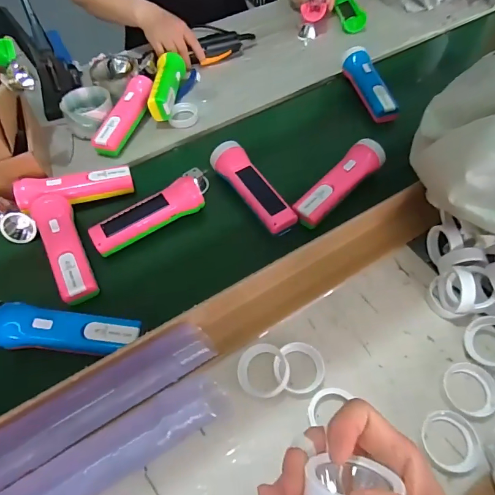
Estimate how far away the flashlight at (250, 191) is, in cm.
56.0
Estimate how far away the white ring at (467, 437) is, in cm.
38.0
